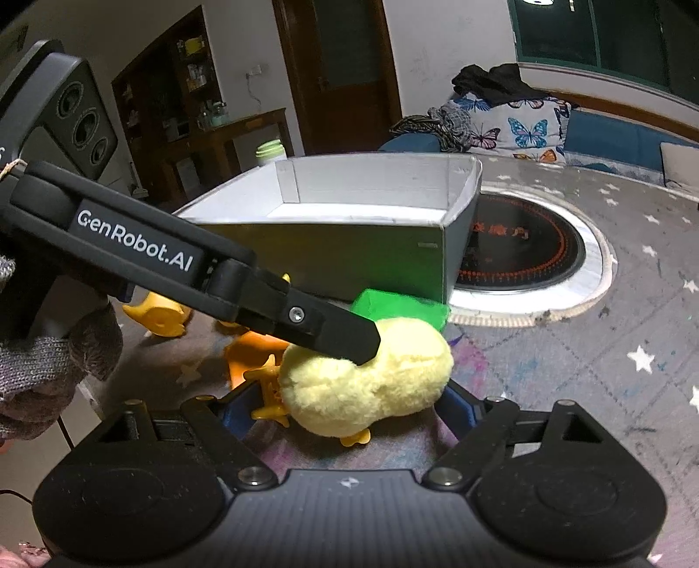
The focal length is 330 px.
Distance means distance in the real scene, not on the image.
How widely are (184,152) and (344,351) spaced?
256.6 cm

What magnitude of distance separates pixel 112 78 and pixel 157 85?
100.5 centimetres

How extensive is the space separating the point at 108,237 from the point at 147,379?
0.208 m

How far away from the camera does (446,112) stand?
1.368 m

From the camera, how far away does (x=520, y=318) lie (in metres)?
0.210

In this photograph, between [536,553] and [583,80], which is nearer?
[536,553]

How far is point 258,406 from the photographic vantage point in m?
0.125

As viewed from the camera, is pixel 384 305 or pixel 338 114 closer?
pixel 384 305

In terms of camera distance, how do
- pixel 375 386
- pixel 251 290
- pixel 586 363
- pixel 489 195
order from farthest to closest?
pixel 489 195 > pixel 586 363 > pixel 375 386 > pixel 251 290

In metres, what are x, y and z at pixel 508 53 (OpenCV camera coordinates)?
(0.928, -1.436, 1.290)

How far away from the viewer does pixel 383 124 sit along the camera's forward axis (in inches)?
83.52

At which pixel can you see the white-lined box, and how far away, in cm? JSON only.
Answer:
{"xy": [371, 244], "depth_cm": 21.1}

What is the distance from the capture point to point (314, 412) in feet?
0.387

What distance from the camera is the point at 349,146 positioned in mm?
2374

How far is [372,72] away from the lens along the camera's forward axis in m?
1.906

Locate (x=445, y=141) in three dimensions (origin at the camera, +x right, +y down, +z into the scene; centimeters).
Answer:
(47.9, -78.4, 139.5)

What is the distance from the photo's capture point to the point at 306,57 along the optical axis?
196.7 centimetres

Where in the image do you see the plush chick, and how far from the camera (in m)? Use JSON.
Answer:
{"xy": [366, 384], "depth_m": 0.120}

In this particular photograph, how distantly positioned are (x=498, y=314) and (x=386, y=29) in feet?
7.142

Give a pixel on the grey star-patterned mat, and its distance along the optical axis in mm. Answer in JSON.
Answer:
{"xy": [567, 349], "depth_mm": 178}
